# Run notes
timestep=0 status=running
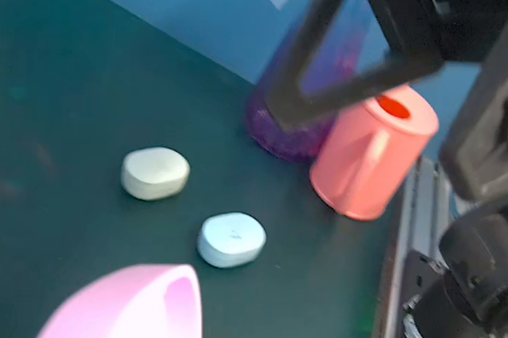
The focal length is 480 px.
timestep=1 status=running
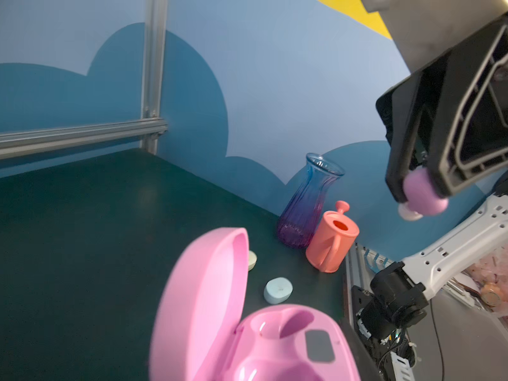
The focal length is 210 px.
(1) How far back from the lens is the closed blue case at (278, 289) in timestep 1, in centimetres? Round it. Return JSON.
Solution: {"value_cm": 41}
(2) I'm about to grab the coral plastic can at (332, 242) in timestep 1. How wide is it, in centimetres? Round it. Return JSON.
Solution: {"value_cm": 9}
